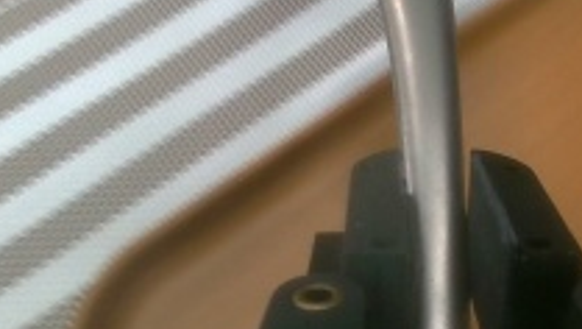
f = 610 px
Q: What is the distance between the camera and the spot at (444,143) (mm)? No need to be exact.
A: 95 mm
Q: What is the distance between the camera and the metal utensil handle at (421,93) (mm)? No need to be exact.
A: 98 mm
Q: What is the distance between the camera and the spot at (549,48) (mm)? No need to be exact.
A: 175 mm
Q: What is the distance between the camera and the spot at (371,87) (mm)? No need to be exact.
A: 165 mm
